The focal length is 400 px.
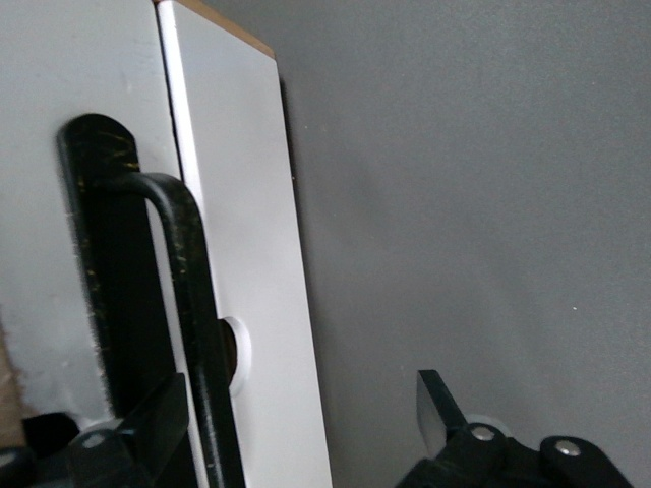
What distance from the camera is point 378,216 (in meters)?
0.267

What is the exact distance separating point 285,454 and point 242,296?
10.9 cm

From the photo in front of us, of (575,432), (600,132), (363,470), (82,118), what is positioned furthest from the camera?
(363,470)

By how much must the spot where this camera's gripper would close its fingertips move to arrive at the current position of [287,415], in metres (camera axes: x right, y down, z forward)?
(-0.015, 0.041, 0.078)

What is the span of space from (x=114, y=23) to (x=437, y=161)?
184mm

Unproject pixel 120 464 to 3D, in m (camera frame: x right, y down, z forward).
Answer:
(-0.048, 0.050, 0.090)

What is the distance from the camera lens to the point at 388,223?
0.266 meters

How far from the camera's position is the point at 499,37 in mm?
226

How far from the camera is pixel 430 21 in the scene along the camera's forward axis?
0.775 feet

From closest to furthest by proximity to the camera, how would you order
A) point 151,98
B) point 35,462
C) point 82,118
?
point 35,462, point 82,118, point 151,98

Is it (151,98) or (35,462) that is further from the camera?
(151,98)

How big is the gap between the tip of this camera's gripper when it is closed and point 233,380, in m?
0.043

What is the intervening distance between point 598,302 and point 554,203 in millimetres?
65

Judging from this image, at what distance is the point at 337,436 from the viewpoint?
308 millimetres

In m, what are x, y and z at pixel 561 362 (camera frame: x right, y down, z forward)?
(0.146, 0.072, 0.245)

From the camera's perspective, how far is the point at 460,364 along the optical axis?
0.267 metres

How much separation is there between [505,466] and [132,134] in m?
0.161

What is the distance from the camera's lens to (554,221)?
0.765 feet

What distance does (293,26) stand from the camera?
0.865 feet

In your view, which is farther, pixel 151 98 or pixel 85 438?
pixel 151 98

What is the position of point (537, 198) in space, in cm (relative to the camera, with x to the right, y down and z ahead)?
(12.5, -3.0, 23.4)

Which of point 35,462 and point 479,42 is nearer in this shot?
point 35,462

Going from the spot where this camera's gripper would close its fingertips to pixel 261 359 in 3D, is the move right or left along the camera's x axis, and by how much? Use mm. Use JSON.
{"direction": "left", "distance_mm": 26}

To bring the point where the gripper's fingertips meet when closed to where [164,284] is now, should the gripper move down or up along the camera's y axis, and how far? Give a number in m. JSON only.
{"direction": "up", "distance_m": 0.048}

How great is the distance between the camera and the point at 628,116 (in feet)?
0.698

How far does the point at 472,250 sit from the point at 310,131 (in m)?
0.134

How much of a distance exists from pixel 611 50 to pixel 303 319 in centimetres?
24.0
